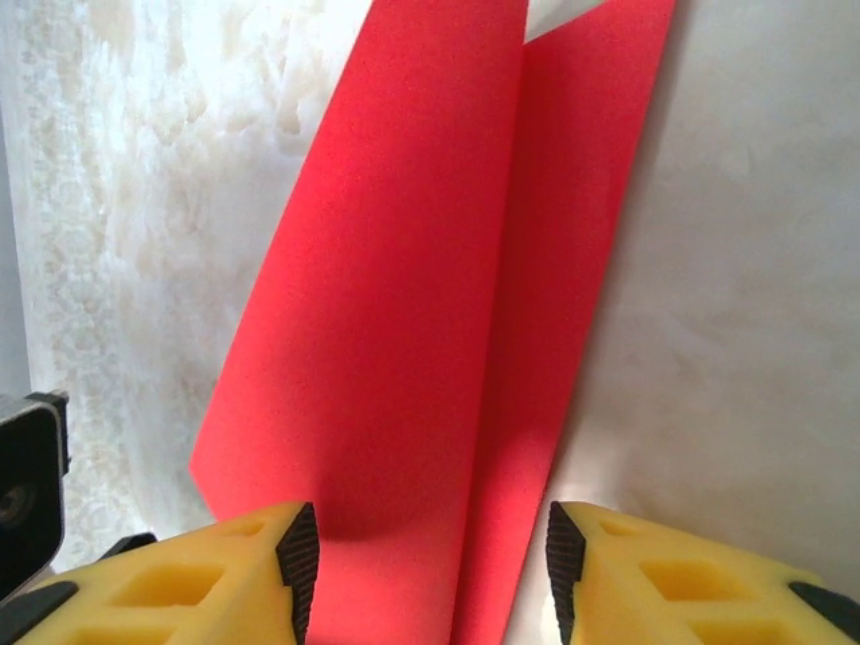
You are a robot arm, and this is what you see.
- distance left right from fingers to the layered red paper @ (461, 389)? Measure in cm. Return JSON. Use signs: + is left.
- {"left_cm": -0.6}
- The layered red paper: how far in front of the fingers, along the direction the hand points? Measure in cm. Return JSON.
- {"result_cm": 2.1}
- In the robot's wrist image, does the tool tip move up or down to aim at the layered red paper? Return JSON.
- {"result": "up"}
